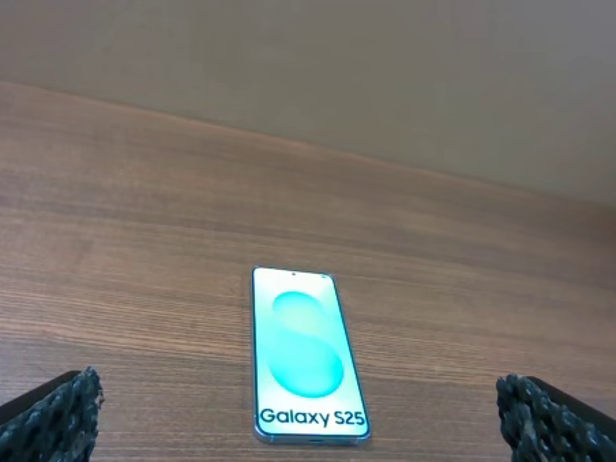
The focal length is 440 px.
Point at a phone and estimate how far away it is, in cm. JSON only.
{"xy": [311, 409], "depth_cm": 26.8}
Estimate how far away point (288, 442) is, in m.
0.252
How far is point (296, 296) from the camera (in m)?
0.345
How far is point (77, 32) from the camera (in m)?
0.503
